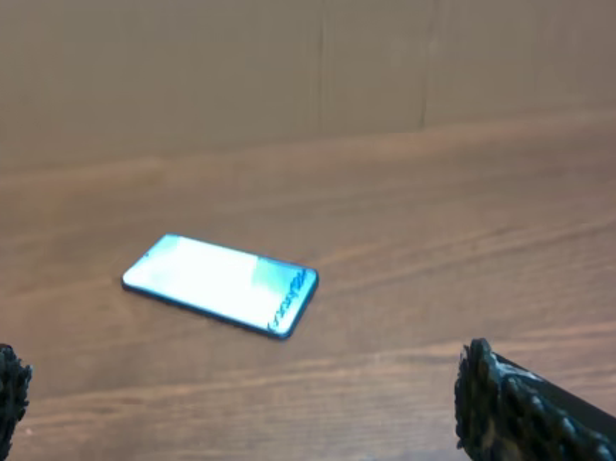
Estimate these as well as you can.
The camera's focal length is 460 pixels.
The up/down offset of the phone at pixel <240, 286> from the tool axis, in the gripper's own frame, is 151 mm down.
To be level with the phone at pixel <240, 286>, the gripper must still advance 239 mm.
